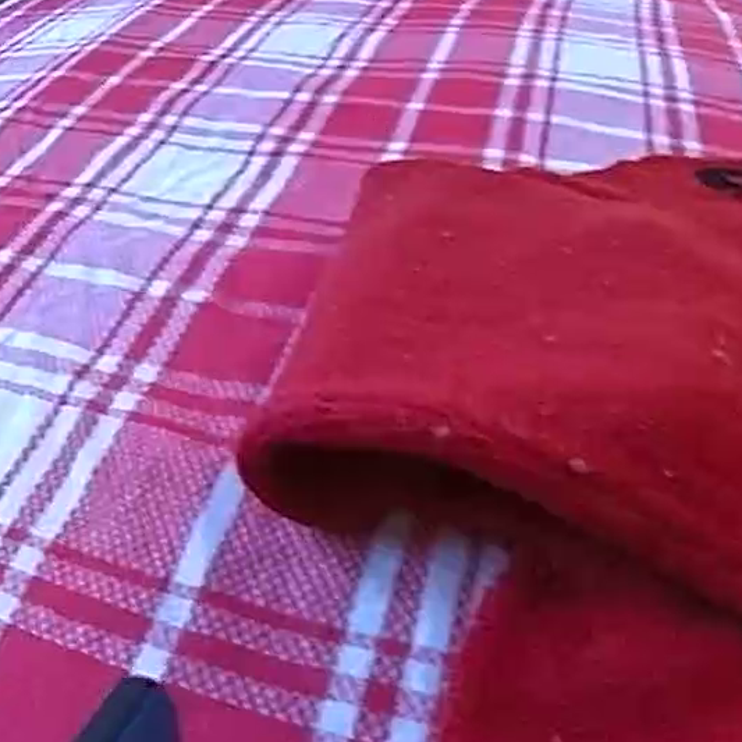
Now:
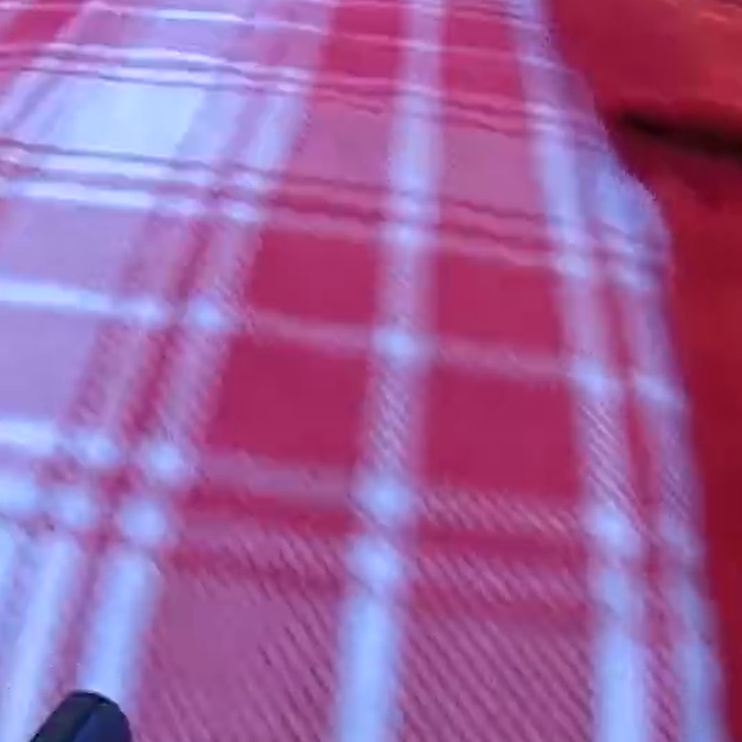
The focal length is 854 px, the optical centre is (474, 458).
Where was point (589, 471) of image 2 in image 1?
out of view
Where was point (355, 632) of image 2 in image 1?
out of view
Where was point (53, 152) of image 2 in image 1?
out of view
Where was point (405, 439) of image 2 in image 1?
out of view
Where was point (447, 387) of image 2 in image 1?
out of view
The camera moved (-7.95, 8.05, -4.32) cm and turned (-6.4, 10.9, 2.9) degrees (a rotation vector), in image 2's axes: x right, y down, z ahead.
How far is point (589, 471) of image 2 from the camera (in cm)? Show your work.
Match in image 1: out of view, so can't triangulate
Depth ≈ 16.2 cm
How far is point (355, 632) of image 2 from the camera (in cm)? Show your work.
Match in image 1: out of view, so can't triangulate
Depth ≈ 13.5 cm
